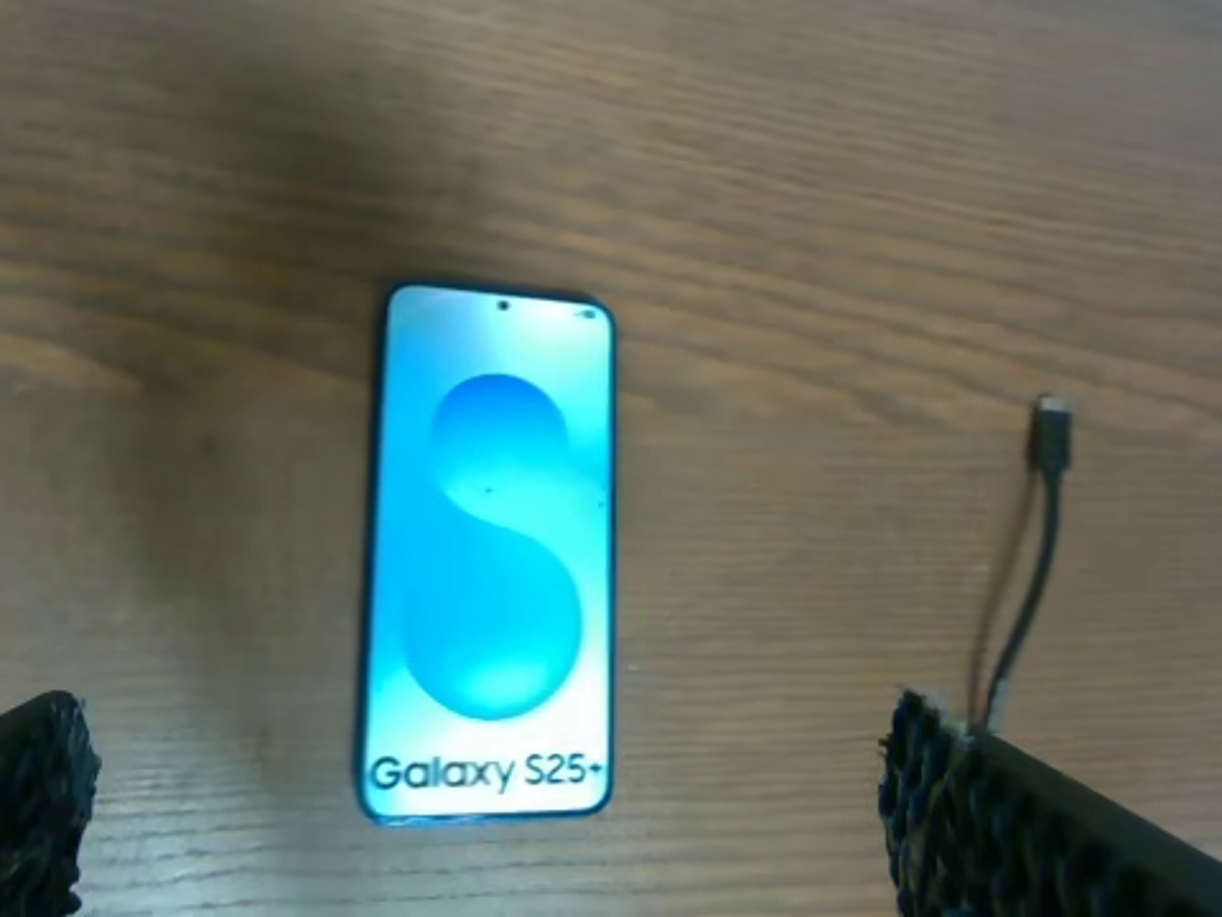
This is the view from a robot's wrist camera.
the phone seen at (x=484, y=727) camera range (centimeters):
23.5
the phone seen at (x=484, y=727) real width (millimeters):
73
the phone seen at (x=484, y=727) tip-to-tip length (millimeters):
155
